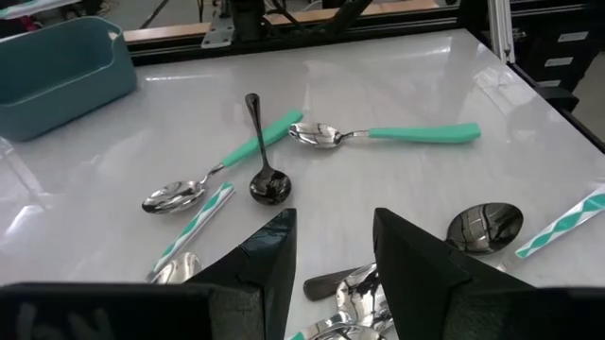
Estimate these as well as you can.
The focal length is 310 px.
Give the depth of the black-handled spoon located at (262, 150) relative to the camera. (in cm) The depth is 32.1cm.
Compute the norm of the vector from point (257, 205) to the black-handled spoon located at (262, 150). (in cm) About 6.6cm apart.
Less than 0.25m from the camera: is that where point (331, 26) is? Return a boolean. false
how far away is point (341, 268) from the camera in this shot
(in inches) I'd estimate 9.1in.
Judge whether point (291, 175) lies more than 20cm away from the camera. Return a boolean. true
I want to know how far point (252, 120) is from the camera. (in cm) It's 37.4cm away.
